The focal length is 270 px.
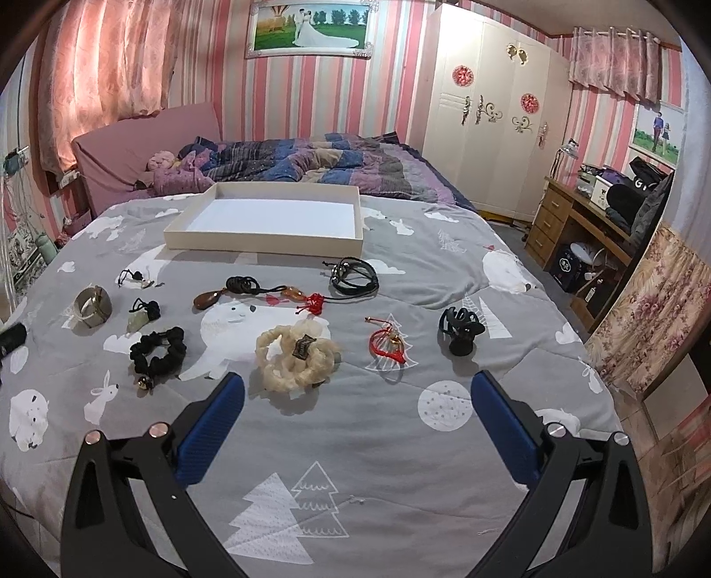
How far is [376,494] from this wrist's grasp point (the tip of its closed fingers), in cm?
12.4

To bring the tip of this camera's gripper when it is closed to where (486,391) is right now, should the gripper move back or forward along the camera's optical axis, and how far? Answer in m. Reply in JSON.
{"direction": "back", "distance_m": 0.036}

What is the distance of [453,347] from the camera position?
0.935 ft

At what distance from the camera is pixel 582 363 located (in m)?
0.28

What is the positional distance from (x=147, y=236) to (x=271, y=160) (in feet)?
4.11

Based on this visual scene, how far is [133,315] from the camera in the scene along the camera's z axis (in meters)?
0.26

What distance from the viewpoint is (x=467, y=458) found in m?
0.19

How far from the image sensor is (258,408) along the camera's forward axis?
0.701ft

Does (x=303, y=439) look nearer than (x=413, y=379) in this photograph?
Yes

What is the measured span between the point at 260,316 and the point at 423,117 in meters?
2.63

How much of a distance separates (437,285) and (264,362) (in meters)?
0.25

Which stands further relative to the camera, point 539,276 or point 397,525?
point 539,276

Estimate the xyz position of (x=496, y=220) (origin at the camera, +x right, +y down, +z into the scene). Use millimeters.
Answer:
(1540, -788, 2652)

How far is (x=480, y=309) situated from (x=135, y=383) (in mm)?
431

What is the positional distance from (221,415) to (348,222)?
1.460 ft

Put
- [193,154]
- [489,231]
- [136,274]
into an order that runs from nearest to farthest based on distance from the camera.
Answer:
[136,274]
[489,231]
[193,154]

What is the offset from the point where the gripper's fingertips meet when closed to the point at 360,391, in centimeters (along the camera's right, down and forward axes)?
(0.3, 5.5, 11.2)

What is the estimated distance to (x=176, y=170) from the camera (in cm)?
122.7

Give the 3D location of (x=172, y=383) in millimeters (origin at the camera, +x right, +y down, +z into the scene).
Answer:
(-179, 89, 212)

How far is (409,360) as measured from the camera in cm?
27.5

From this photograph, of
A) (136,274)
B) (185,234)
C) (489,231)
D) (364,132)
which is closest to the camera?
(136,274)

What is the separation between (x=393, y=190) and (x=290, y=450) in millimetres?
1293

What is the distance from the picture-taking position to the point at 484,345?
301 millimetres

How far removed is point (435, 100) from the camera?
75.48 inches

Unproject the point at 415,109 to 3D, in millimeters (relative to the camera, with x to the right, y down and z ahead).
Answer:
(630, -1935, 2382)

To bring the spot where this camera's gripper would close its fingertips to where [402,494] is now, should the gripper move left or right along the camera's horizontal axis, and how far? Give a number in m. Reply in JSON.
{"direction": "right", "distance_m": 0.035}

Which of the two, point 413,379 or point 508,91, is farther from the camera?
point 508,91
